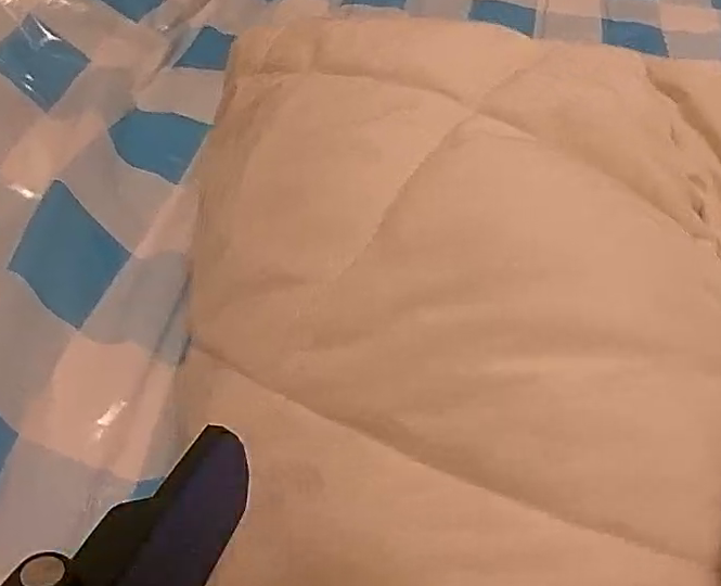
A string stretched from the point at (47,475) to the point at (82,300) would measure 0.084 m.
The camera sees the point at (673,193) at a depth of 0.167 m.
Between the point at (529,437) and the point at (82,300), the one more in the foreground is the point at (529,437).
